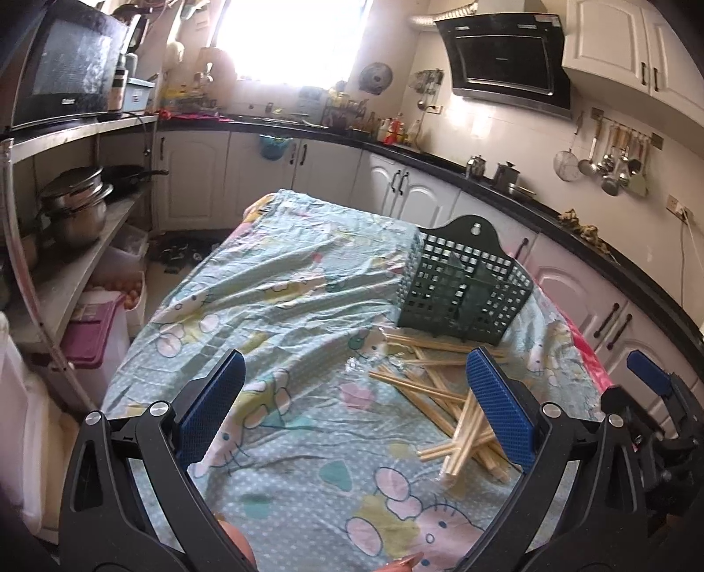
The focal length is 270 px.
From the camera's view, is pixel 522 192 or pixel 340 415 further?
pixel 522 192

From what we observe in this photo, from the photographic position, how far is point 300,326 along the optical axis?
31.7 centimetres

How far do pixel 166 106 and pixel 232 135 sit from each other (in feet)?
2.303

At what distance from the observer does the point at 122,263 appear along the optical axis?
2.430ft

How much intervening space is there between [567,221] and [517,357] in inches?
38.12

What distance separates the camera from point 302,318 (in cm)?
33.1

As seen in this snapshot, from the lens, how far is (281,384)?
23.5cm

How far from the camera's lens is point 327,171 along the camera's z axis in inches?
62.13

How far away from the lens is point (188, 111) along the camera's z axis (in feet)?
4.047

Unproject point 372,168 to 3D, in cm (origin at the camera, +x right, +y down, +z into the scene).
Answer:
(12.2, -67.4, 154.4)

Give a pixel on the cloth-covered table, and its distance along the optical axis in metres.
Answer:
(282, 273), 0.401 metres

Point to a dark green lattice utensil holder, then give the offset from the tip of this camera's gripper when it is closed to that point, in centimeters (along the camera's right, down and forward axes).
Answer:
(462, 293), offset (14.8, -1.8, 21.0)

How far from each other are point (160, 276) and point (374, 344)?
125.6 centimetres

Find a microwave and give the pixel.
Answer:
(66, 66)

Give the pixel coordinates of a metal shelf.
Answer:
(66, 264)

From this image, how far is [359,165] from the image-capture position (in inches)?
64.86

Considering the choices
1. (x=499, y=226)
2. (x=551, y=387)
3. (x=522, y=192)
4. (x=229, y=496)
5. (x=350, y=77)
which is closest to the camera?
(x=229, y=496)

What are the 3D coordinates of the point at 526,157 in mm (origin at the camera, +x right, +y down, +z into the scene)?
(979, -689, 1182)

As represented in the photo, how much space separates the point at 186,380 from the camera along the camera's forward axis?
205 mm

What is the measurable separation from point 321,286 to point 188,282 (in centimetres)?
19.4

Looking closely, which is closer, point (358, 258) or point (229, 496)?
point (229, 496)
